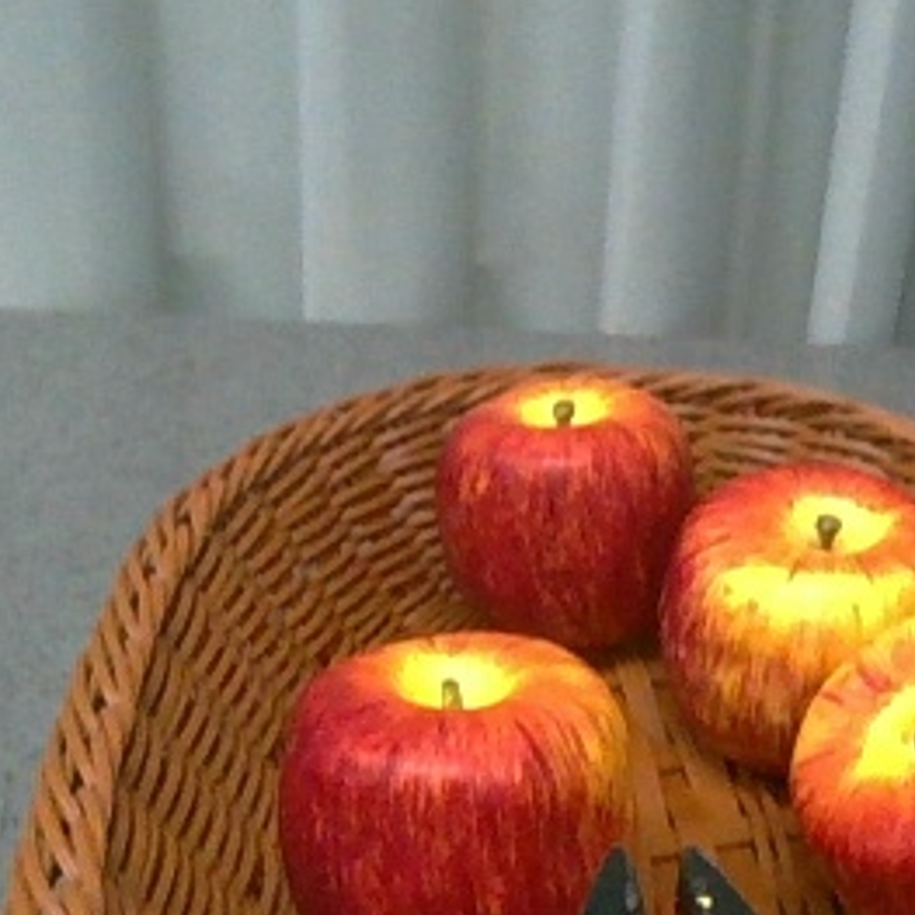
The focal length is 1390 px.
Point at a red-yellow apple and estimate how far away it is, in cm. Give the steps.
Pixel: (798, 558)
Edges: (678, 703), (890, 482)
Apparent size = √((890 − 678)² + (703 − 482)²) = 306 px
True size ≈ 7.3 cm
Depth = focal length × true size / apparent size = 1390 × 7.3 / 306 = 33.2 cm
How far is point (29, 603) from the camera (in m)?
0.43
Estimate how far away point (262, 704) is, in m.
0.34
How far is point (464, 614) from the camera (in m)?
0.40
